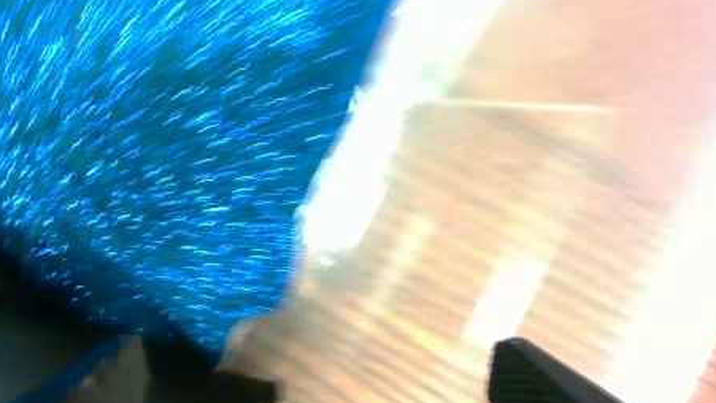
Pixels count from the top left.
Is pixel (x=504, y=378) nearer to the camera than pixel (x=316, y=34), or the other way round? Reply in plain English.
Answer:
Checking pixel (x=316, y=34) against pixel (x=504, y=378), the one with less depth is pixel (x=504, y=378).
Distance of pixel (x=64, y=37) from the lens? Reply in plain English.
Answer:
The distance between the lens and pixel (x=64, y=37) is 17.6 centimetres.
What's the distance from my viewpoint to pixel (x=699, y=184)? Reply in plain English.
Answer:
Measured from the camera, pixel (x=699, y=184) is 29.2 centimetres away.
